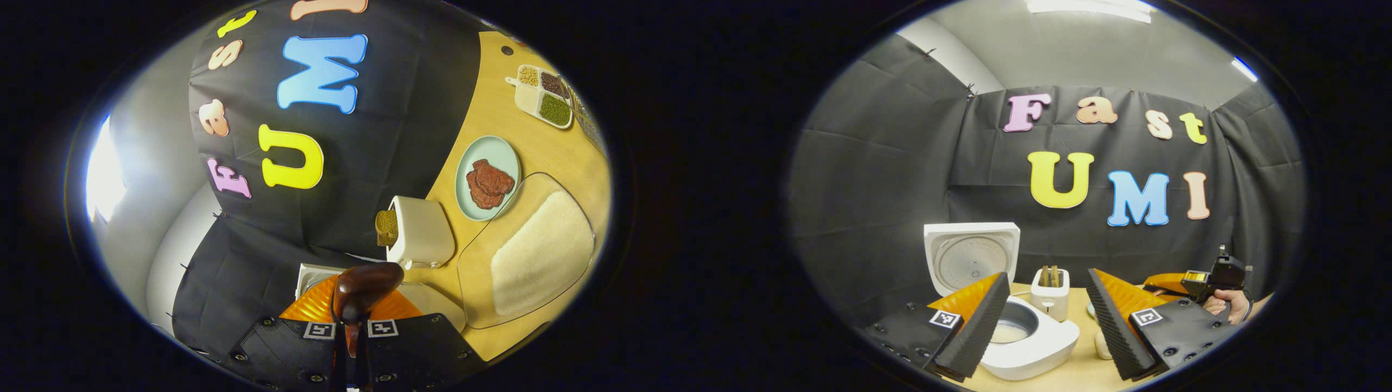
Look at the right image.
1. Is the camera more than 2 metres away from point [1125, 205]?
nope
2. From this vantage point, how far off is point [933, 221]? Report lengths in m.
approximately 0.838 metres
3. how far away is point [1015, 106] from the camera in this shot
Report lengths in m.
approximately 1.028 metres
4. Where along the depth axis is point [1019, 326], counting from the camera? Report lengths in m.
approximately 0.411 metres
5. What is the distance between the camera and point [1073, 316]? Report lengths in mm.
approximately 544 millimetres
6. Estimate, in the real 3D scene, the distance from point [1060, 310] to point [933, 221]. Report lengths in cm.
approximately 83.1 centimetres
